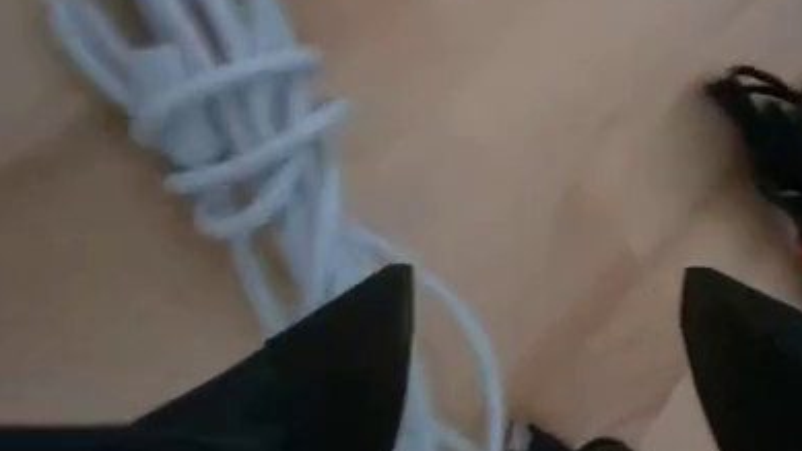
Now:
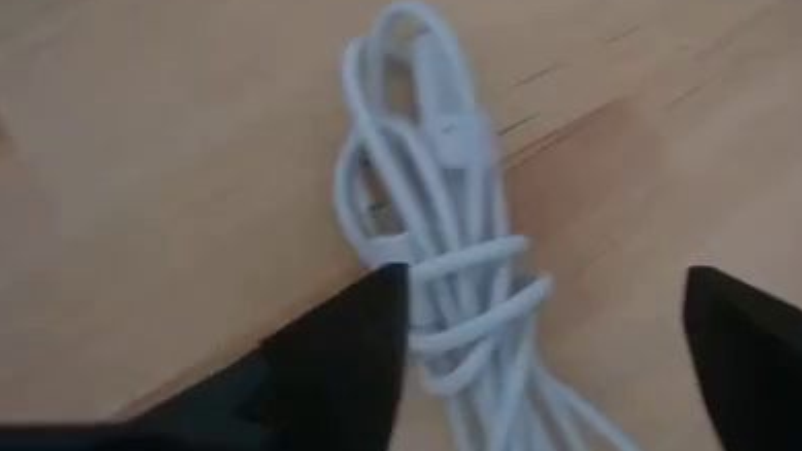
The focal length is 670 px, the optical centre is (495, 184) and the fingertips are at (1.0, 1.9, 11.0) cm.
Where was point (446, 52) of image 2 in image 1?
out of view
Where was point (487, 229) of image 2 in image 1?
[272, 40]
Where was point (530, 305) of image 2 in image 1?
[337, 120]
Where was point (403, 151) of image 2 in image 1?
out of view
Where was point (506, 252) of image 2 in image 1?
[301, 61]
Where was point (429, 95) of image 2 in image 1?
out of view
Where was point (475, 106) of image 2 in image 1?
out of view
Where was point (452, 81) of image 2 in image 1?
out of view
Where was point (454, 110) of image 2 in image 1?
out of view
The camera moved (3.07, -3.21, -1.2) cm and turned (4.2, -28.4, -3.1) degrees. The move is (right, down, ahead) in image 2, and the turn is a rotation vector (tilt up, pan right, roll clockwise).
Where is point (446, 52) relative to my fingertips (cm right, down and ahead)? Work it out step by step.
Same point in image 1: out of view, so can't triangulate
Depth by eye ≈ 16.9 cm
Right of the camera = (x - centre x) * depth / focal length = (446 - 495) * 16.9 / 670 = -1.2 cm
Down from the camera = (y - centre y) * depth / focal length = (52 - 184) * 16.9 / 670 = -3.3 cm
From the fingertips = (right, down, depth) - fingertips = (-1.2, -3.3, 16.9) - (1.0, 1.9, 11.0) = (-2.2, -5.2, 5.9) cm
Between the fingers? no
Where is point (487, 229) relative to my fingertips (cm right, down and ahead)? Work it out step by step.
Same point in image 1: (272, 40)
Lens distortion: small
With the camera's turn undone = (272, 40) rotated by (-4.2, 28.4, 3.1) degrees = (620, 93)
Shift in y = 93 - 229 = -136 px
Pixels from centre = 93 - 184 = -91 px
Depth = (focal length * move down - pixels from centre * move ahead) / shift = (670 * (-3.21) - (-91) * (-1.2)) / (-136) = (-2150.7 - 109.2) / (-136) = -2259.9 / (-136) = 16.6 cm
Right of the camera = (x - centre x) * depth / focal length = (487 - 495) * 16.6 / 670 = -0.2 cm
Down from the camera = (y - centre y) * depth / focal length = (229 - 184) * 16.6 / 670 = 1.1 cm
From the fingertips = (right, down, depth) - fingertips = (-0.2, 1.1, 16.6) - (1.0, 1.9, 11.0) = (-1.2, -0.8, 5.6) cm
Between the fingers? no
